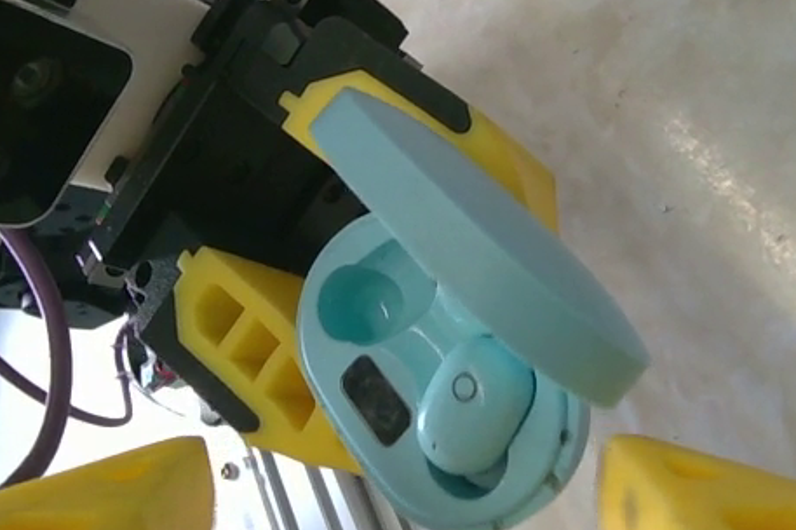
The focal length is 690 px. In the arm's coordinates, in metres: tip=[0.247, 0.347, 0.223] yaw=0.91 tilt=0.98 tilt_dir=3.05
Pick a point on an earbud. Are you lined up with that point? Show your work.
Earbud: pixel (478, 400)
Going straight down, the gripper lands at: (470, 466)
Gap right in the picture ≈ 0.003 m
Gap up in the picture ≈ 0.010 m
Picture right, in the arm's axes = (cos(yaw), sin(yaw)) = (cos(0.91), sin(0.91)) = (0.614, 0.790)
Picture up, in the arm's axes = (-sin(yaw), cos(yaw)) = (-0.790, 0.614)
Move = gap right * picture right + gap up * picture up = 0.003 * (0.614, 0.790) + 0.010 * (-0.790, 0.614) = (-0.006, 0.009) m
Target = tip + move = (0.247, 0.347) + (-0.006, 0.009) = (0.241, 0.356) m
Length of the move = sqrt((-0.006)^2 + 0.009^2) = 0.011 m
Lined up (within 0.02 m)? 0.011 < 0.02, so yes
